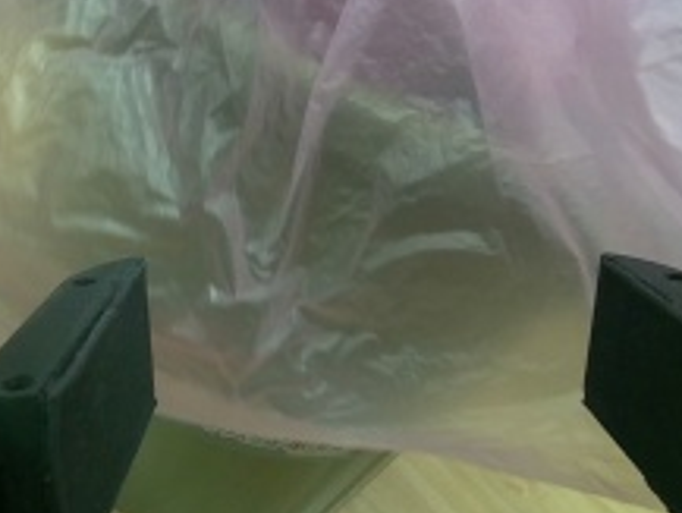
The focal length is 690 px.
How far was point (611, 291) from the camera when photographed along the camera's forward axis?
0.100m

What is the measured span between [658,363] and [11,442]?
0.076 metres

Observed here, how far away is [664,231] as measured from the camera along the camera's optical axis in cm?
13.6

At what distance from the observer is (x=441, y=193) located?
0.401 ft

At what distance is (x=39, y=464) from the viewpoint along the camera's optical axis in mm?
65

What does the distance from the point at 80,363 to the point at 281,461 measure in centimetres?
15.5

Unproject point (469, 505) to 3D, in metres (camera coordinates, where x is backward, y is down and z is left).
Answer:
(-0.317, 0.114, -0.059)

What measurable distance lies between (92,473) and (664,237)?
113 millimetres

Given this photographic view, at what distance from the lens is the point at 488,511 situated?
1.050 ft

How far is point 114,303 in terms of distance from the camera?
8.5 cm

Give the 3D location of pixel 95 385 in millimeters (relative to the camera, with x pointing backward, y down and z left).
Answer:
(-76, 15, 28)

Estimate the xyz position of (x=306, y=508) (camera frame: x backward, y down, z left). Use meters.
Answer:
(-0.251, 0.092, 0.013)

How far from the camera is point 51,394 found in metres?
0.065

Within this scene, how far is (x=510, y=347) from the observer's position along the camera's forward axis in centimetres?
14.4

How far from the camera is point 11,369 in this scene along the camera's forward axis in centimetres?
6.8
